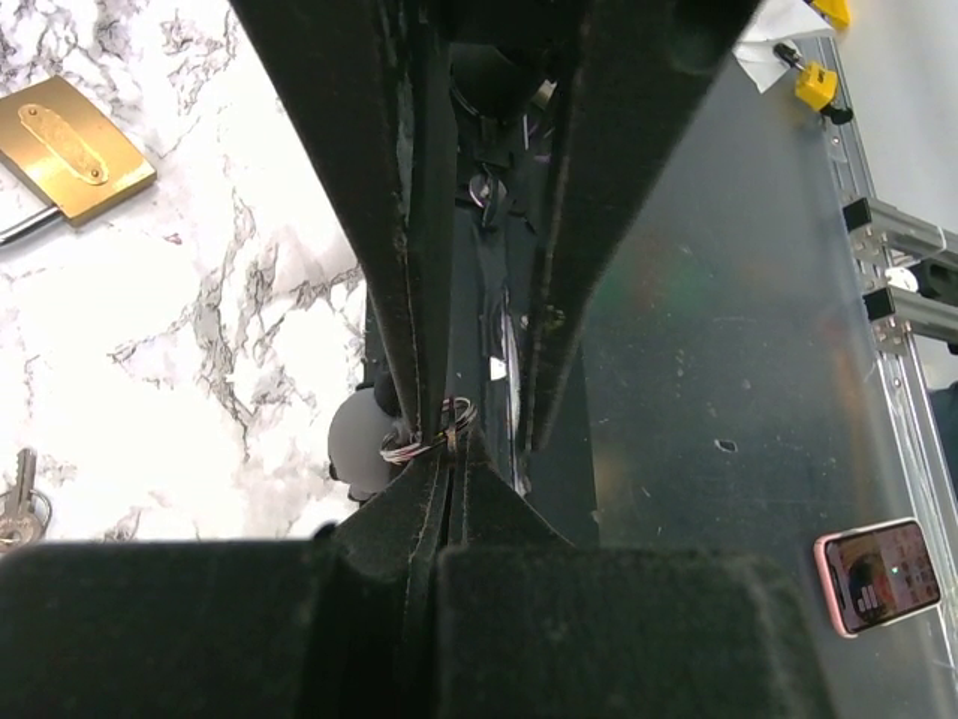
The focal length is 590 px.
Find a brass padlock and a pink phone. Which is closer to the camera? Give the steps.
Brass padlock: pixel (68, 143), depth ≈ 28.9 cm
Pink phone: pixel (876, 577), depth ≈ 49.3 cm
Depths: 28.9 < 49.3
Closer to the camera: brass padlock
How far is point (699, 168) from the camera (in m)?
0.56
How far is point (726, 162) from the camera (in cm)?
58.2
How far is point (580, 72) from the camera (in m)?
0.06
